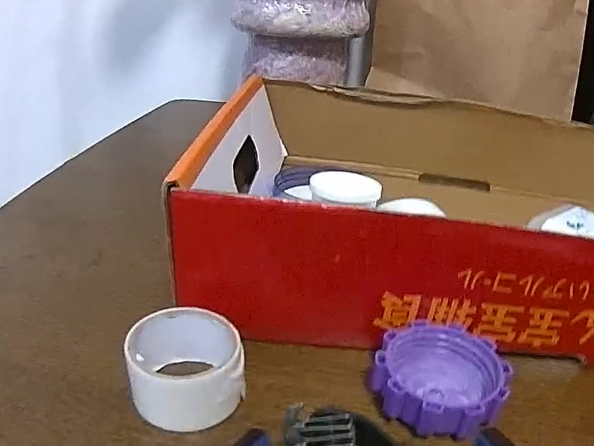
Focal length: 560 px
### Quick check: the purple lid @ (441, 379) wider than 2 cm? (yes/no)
yes

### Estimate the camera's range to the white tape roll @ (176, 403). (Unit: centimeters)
about 18.5 cm

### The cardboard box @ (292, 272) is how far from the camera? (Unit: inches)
about 8.6 in

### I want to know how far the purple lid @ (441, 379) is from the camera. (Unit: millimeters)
about 215 mm

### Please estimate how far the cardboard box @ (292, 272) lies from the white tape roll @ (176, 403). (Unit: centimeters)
about 6.9 cm

